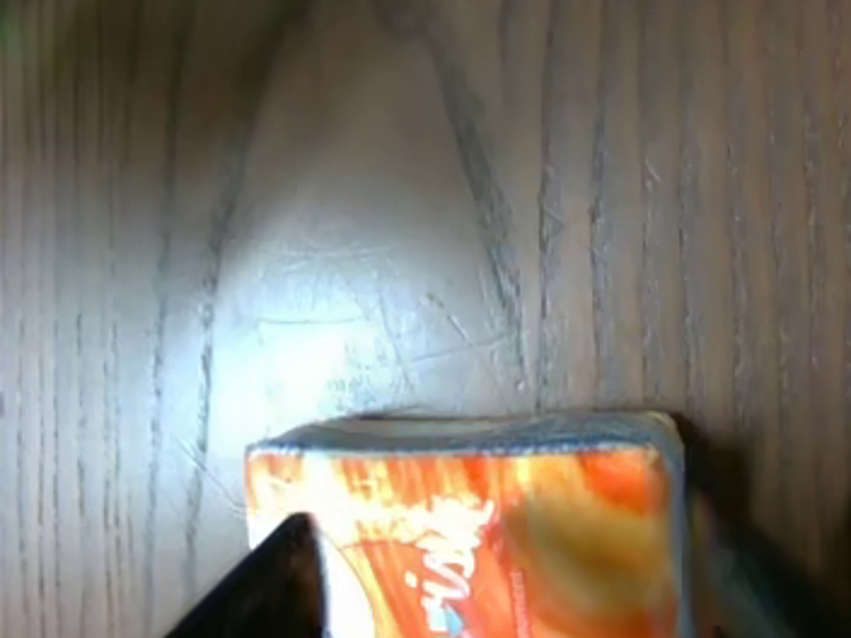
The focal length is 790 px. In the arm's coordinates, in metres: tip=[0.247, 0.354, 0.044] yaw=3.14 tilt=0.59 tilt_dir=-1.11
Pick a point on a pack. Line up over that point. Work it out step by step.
Pack: at (489, 554)
Where the gripper would land: (531, 528)
Offset right in the picture ≈ -0.007 m
Offset up in the picture ≈ -0.005 m
Picture right, in the arm's axes = (cos(yaw), sin(yaw)) = (cos(3.14), sin(3.14)) = (-1.000, 0.002)
Picture up, in the arm's axes = (-sin(yaw), cos(yaw)) = (-0.002, -1.000)
Move = offset right · picture right + offset up · picture up = -0.007 · (-1.000, 0.002) + (-0.005) · (-0.002, -1.000) = (0.007, 0.005) m
New position = tip + move = (0.247, 0.354) + (0.007, 0.005) = (0.254, 0.359) m
Distance to move = √(0.007² + 0.005²) = 0.009 m
Lined up already (within 0.02 m)? 0.009 < 0.02, so yes
